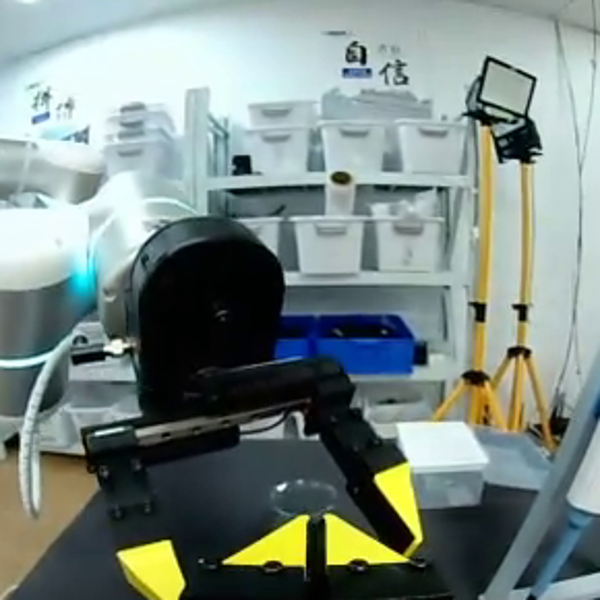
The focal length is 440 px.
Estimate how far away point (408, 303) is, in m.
2.318
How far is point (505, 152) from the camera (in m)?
1.782
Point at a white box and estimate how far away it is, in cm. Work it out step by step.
Location: (325, 238)
Opposite edges: (298, 246), (361, 246)
Size in the image = 361 - 298 = 63 px
Physical size ≈ 24.4 cm
Depth = focal length * physical size / size in the image = 440 * 24.4 / 63 = 170.4 cm
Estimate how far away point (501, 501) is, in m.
0.516
